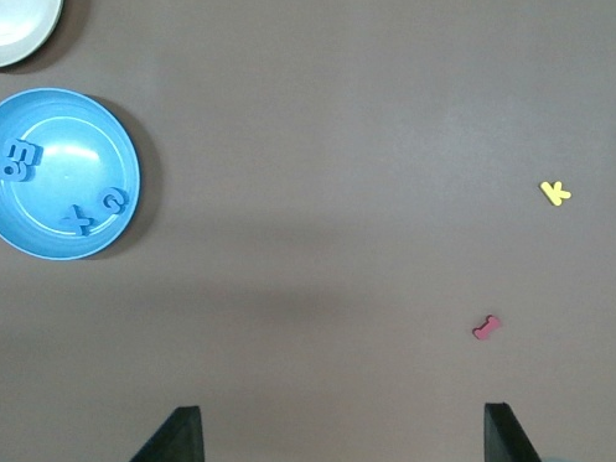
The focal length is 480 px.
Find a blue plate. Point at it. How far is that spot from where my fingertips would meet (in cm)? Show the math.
Where the fingertips would meet: pixel (344, 411), depth ≈ 16.4 cm
Blue plate: pixel (57, 164), depth ≈ 57.2 cm
Ahead = object depth − fingertip depth = 57.2 − 16.4 = 40.8 cm
Right of the fingertips ≈ -37.2 cm
Down from the fingertips ≈ -14.8 cm
Distance = √(ahead² + right² + down²) = √(40.8² + (-37.2)² + (-14.8)²) = 57.2 cm
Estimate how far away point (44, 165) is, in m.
0.572
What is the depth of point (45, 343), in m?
0.601
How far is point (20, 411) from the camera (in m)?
0.612
